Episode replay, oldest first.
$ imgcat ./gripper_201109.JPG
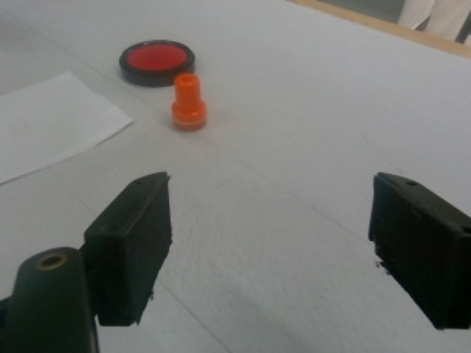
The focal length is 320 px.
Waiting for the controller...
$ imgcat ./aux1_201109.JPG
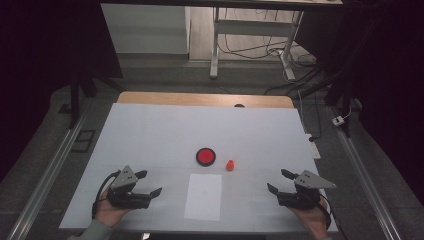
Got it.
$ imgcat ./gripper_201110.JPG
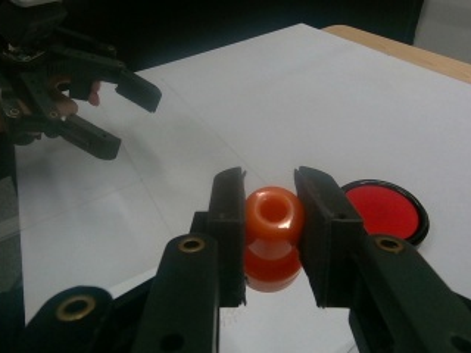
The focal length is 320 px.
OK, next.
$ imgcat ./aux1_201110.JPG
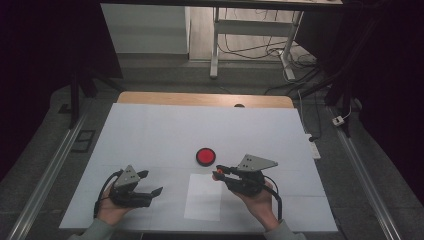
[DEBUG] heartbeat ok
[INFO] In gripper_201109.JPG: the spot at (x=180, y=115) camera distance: 23.5cm.
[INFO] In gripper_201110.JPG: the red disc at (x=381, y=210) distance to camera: 23.4cm.
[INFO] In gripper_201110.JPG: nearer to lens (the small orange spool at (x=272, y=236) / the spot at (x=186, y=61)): The small orange spool at (x=272, y=236).
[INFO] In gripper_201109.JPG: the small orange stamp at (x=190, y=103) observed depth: 23.0cm.
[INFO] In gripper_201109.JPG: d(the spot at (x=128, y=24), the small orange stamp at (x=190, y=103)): 21.9cm.
